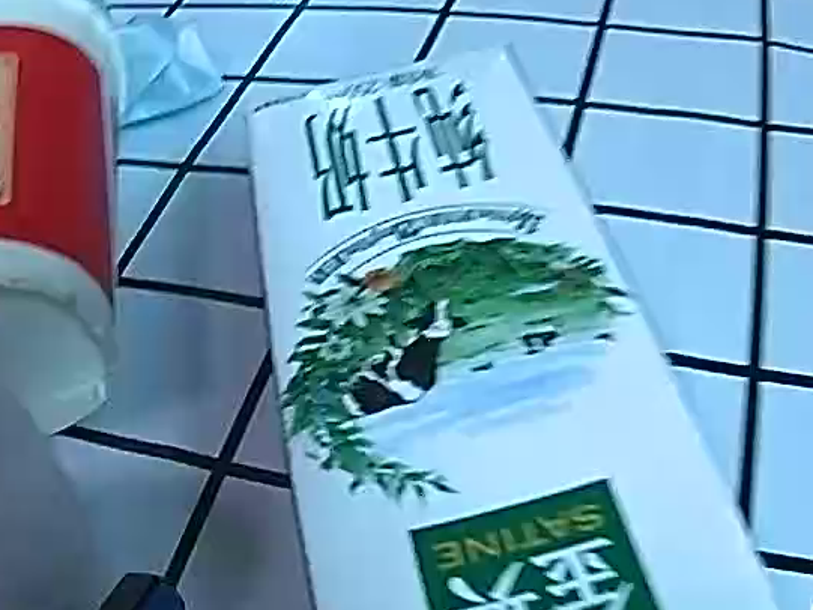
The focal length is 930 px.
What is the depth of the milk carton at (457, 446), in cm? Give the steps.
True size ≈ 5.2 cm
Endpoints: (292, 488), (680, 391)
Size in the image = √((680 − 292)² + (488 − 391)²) = 400 px
Depth = focal length × true size / size in the image = 930 × 5.2 / 400 = 12.1 cm
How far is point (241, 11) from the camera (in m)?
0.27
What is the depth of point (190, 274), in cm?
19.3
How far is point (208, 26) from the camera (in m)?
0.26
